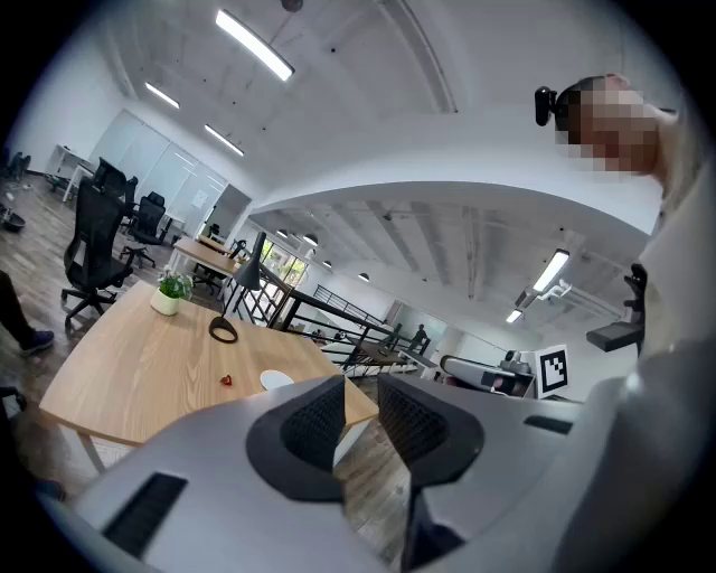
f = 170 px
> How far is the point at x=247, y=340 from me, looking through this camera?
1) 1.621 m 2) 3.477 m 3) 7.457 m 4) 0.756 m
4)
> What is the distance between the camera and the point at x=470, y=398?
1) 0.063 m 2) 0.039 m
1)
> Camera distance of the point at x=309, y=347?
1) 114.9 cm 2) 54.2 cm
1)
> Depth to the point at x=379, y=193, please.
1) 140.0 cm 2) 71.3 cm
1)
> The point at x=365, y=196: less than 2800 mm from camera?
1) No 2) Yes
2)
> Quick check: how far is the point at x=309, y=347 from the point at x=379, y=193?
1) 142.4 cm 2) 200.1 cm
1)
